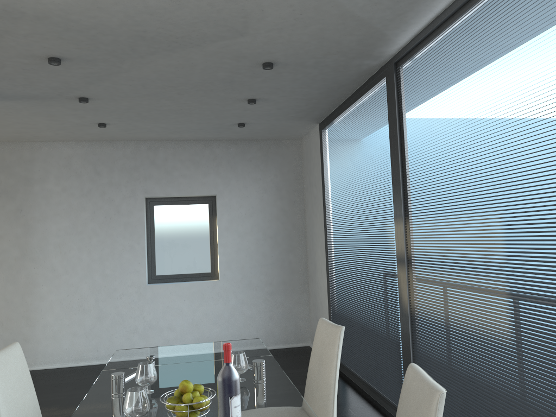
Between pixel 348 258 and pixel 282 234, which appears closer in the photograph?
pixel 348 258

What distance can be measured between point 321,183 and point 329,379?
3.37 m

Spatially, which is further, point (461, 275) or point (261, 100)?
point (261, 100)

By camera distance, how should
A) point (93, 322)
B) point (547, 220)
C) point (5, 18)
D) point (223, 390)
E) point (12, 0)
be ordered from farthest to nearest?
1. point (93, 322)
2. point (5, 18)
3. point (12, 0)
4. point (547, 220)
5. point (223, 390)

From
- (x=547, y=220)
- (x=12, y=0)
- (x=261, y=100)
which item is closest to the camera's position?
(x=547, y=220)

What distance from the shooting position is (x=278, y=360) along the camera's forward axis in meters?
5.57

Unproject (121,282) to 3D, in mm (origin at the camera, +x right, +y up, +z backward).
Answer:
(-1914, -906, -5884)

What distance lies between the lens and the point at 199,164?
6156mm

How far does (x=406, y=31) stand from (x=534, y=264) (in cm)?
171

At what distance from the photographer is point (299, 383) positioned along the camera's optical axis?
467 centimetres

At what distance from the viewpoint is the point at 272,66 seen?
3.55 meters

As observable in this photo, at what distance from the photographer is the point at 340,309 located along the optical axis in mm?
4973

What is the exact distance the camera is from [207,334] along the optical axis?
603 cm

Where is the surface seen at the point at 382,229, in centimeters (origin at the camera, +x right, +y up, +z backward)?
(84, -17, -386)

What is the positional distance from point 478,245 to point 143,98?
3.05m

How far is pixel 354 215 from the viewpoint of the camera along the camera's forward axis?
451cm

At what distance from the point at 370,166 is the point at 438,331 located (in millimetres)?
1553

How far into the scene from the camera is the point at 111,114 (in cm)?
474

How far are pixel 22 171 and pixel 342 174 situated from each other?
3825 mm

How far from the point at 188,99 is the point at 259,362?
2.62 metres

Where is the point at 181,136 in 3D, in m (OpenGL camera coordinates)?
(-1.17, 0.88, -5.86)

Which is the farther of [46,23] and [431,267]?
[431,267]

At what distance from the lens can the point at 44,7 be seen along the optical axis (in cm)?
258
